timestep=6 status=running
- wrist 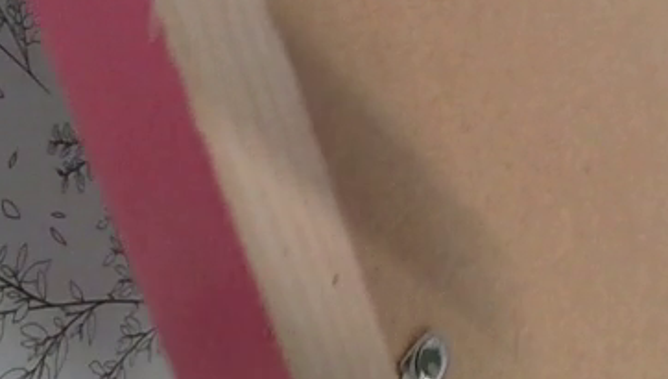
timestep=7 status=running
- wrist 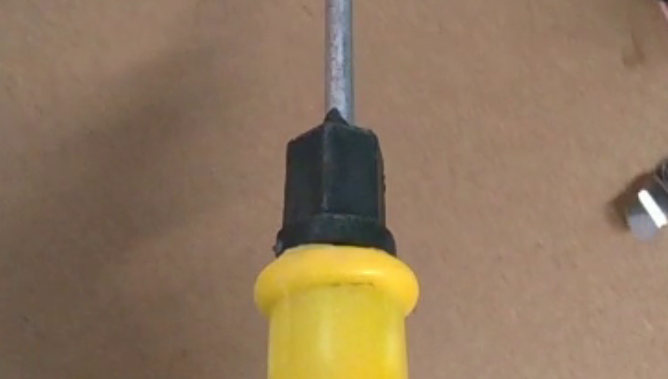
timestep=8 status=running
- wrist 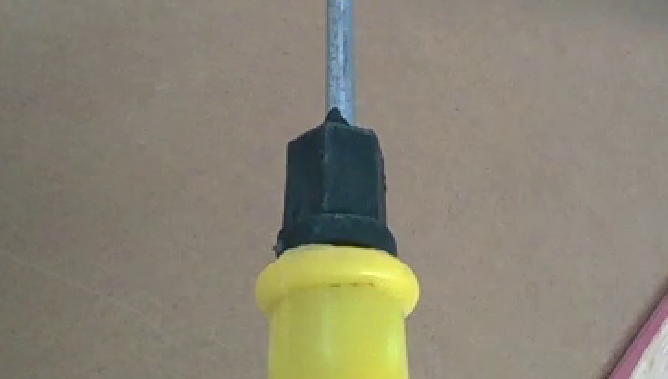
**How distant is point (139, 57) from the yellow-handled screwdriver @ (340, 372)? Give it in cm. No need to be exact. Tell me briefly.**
Straight-line distance, the yellow-handled screwdriver @ (340, 372) to point (139, 57): 14 cm.

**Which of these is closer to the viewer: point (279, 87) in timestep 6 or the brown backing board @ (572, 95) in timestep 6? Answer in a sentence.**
The nearer to the camera, of point (279, 87) in timestep 6 and the brown backing board @ (572, 95) in timestep 6, is point (279, 87) in timestep 6.

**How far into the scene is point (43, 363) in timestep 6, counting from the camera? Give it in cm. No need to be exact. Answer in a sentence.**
By my estimate, point (43, 363) in timestep 6 is 16 cm from the camera.

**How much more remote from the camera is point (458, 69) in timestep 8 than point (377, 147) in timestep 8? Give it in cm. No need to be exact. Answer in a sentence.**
Point (458, 69) in timestep 8 sits deeper in the scene than point (377, 147) in timestep 8, by 15 cm.

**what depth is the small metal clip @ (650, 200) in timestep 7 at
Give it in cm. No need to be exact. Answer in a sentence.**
The small metal clip @ (650, 200) in timestep 7 appears at a camera distance of 16 cm.

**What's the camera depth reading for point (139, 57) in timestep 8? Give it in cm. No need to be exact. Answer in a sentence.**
The range from the camera to point (139, 57) in timestep 8 is 20 cm.

